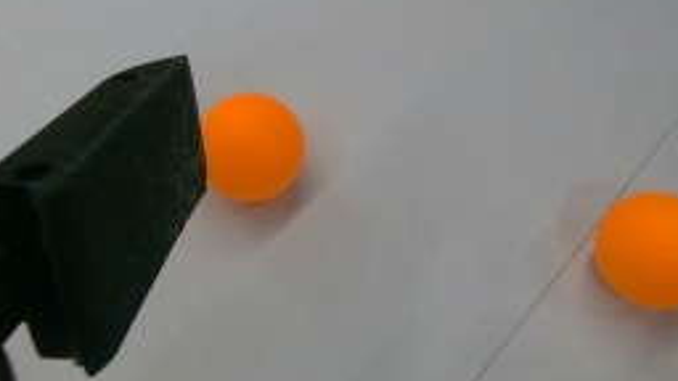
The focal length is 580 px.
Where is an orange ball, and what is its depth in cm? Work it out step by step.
Location: (658, 239)
Endpoints: (658, 194), (658, 308)
Apparent span = 308 - 194 = 114 px
Physical span ≈ 3.7 cm
Distance = focal length × physical span / apparent span = 580 × 3.7 / 114 = 18.8 cm
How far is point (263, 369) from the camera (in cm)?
18.9
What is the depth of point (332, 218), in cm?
22.0
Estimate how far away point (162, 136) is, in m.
0.083
